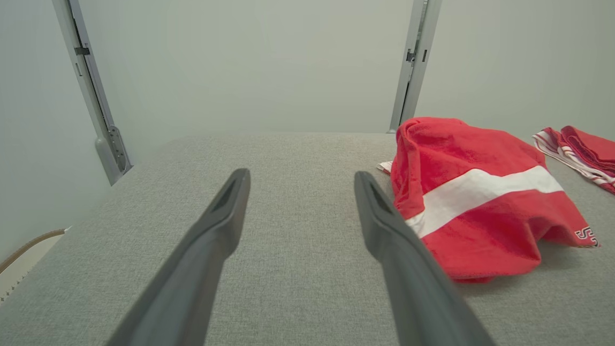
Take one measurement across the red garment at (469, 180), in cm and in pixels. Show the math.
Actual span ≈ 17.2 cm
Opposite edges: (428, 117), (528, 272)
Apparent span = √((528 - 428)² + (272 - 117)²) = 184 px
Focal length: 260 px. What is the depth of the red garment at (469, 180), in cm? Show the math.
Depth = focal length × actual span / apparent span = 260 × 17.2 / 184 = 24.3 cm
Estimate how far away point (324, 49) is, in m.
0.797
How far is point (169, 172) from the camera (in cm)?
41.1
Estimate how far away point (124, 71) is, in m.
0.827
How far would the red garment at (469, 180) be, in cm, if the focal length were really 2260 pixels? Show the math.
Depth = focal length × actual span / apparent span = 2260 × 17.2 / 184 = 211.3 cm
